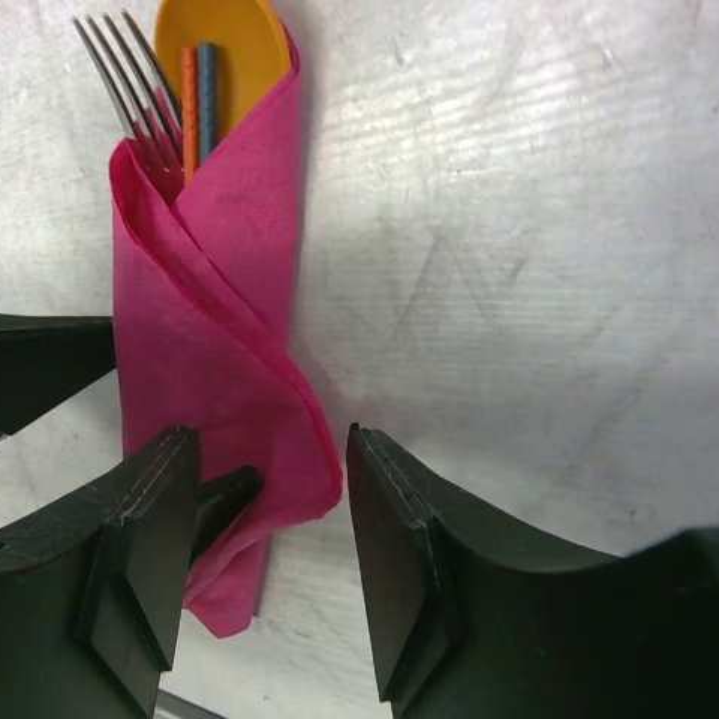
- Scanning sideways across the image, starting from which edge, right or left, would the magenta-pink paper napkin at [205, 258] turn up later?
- Right
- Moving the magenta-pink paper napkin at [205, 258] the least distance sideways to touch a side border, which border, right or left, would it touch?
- Left
